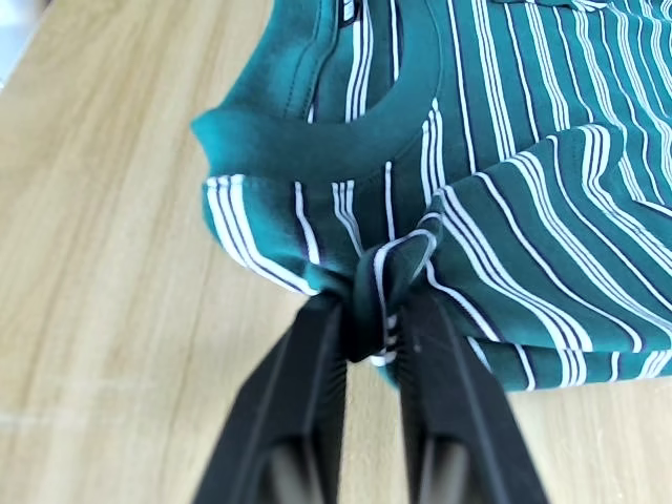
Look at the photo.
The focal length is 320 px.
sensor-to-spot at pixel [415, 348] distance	6 cm
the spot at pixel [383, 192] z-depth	11 cm
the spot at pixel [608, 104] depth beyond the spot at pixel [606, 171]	6 cm
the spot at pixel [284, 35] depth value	13 cm
